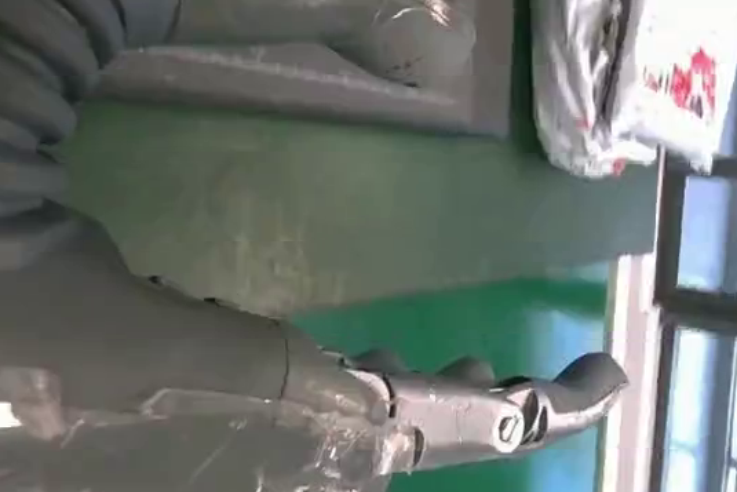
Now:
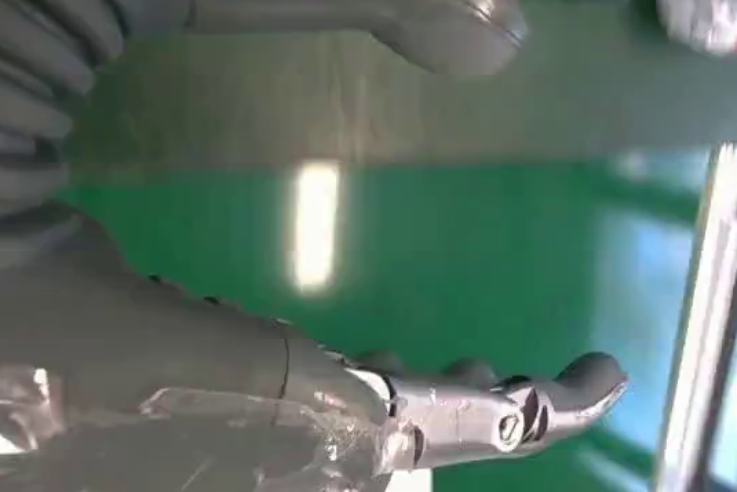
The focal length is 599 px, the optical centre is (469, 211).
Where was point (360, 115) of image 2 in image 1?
[245, 272]
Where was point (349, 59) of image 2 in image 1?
[232, 221]
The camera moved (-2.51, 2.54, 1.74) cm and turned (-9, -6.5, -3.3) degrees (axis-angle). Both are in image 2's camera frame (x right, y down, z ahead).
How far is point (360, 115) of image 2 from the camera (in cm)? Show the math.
In image 1: (245, 272)
Lens distortion: small
Without the rotation = (245, 272) rotated by (9, 6.5, 3.3) degrees = (320, 167)
Disparity in y = 167 - 115 = 52 px
Pixels from centre = 167 - 211 = -44 px
Depth = (focal length * move down - pixels from centre * move ahead) / disparity = (599 * 2.54 - (-44) * 1.74) / 52 = (1521.46 - (-76.56)) / 52 = 1598.02 / 52 = 30.7 cm
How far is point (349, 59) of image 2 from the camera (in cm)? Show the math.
In image 1: (232, 221)
Lens distortion: small
Without the rotation = (232, 221) rotated by (9, 6.5, 3.3) degrees = (308, 116)
Disparity in y = 116 - 59 = 57 px
Pixels from centre = 116 - 211 = -95 px
Depth = (focal length * move down - pixels from centre * move ahead) / disparity = (599 * 2.54 - (-95) * 1.74) / 57 = (1521.46 - (-165.3)) / 57 = 1686.76 / 57 = 29.6 cm
